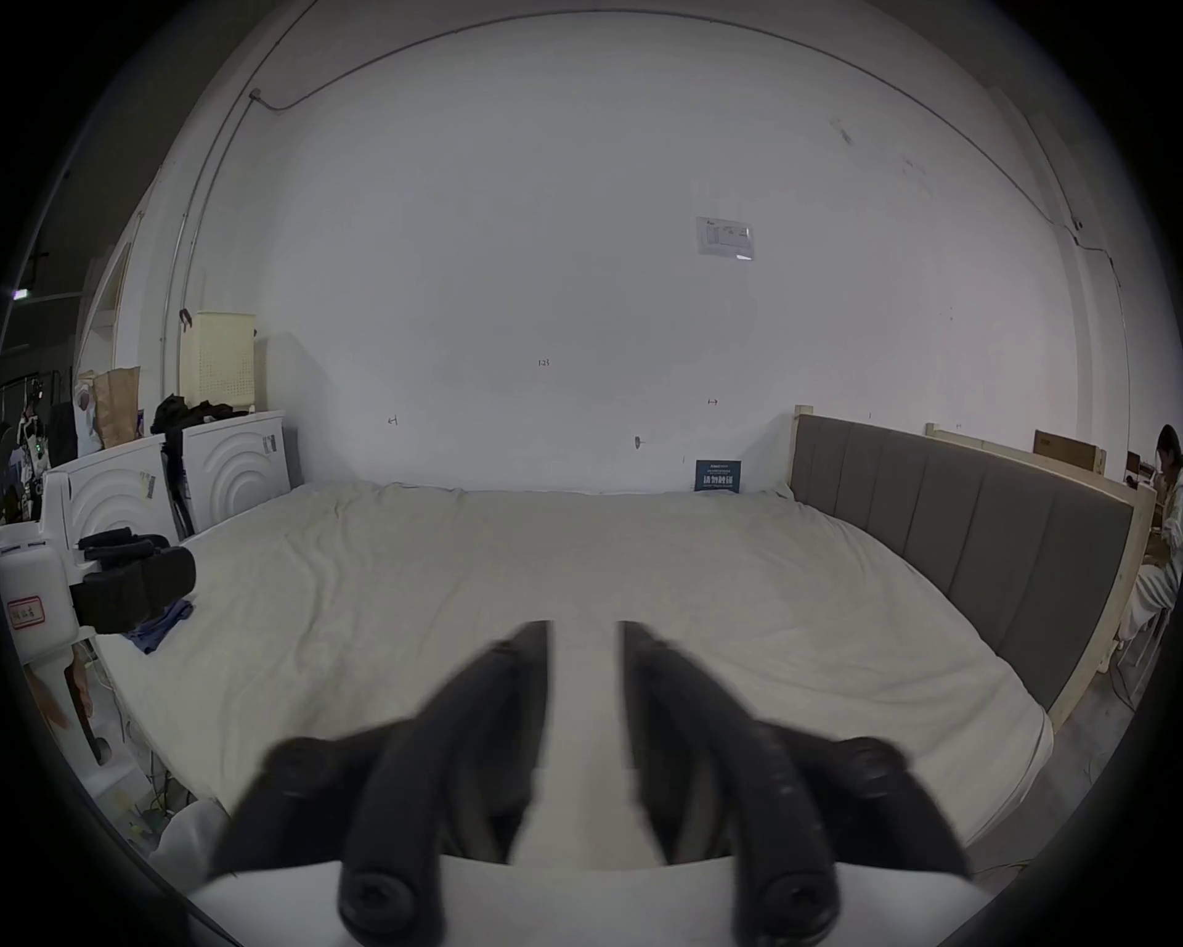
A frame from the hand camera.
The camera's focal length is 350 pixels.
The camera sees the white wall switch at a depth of 105.6 cm.
